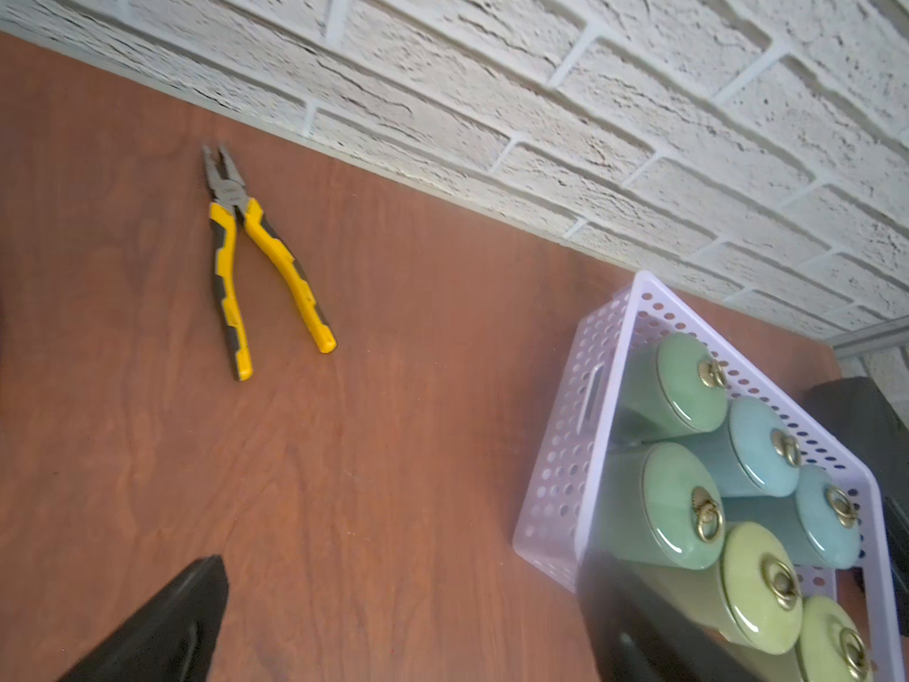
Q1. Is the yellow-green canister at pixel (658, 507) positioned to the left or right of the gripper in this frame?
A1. right

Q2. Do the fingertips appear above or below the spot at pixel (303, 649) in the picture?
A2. above

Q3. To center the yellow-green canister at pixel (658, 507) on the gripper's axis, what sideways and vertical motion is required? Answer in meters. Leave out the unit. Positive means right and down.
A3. 0.174, 0.123

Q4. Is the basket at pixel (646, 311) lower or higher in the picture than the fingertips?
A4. higher

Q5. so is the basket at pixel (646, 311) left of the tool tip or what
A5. no

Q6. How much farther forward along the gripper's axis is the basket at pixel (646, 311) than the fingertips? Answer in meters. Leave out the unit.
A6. 0.300

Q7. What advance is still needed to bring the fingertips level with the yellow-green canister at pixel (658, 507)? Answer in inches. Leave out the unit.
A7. 4.9

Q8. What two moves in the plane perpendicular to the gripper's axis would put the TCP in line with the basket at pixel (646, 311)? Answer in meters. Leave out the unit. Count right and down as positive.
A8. 0.245, 0.056

